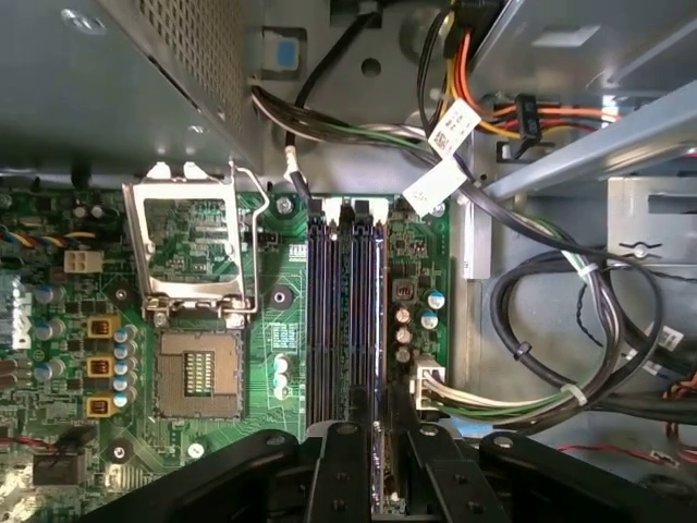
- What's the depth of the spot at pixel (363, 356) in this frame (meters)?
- 0.198 m
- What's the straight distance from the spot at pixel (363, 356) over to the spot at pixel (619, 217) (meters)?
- 0.119 m
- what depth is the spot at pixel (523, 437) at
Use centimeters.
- 10.9 cm
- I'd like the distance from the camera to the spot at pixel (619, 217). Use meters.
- 0.163 m
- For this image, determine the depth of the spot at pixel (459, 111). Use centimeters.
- 17.1 cm
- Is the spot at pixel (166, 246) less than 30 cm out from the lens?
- Yep
